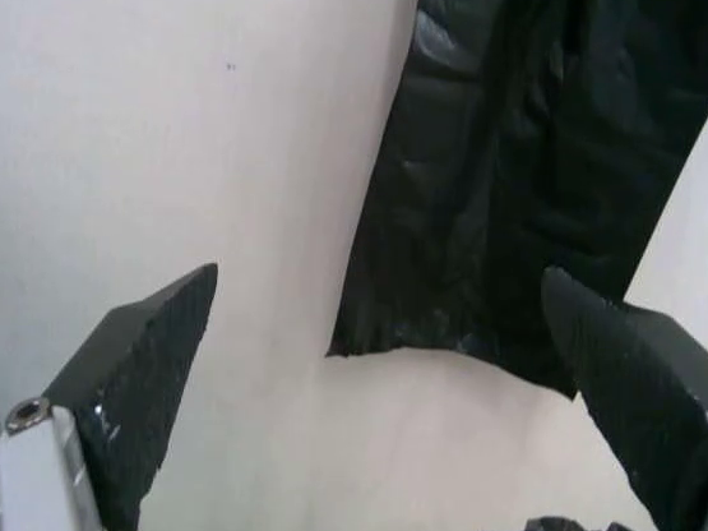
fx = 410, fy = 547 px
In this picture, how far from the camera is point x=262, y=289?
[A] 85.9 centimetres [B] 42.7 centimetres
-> B
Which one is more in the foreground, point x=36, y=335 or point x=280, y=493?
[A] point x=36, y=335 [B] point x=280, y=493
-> A
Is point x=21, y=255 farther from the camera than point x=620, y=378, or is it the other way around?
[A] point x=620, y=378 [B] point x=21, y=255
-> B
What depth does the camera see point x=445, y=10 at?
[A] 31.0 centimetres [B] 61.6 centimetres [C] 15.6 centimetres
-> A
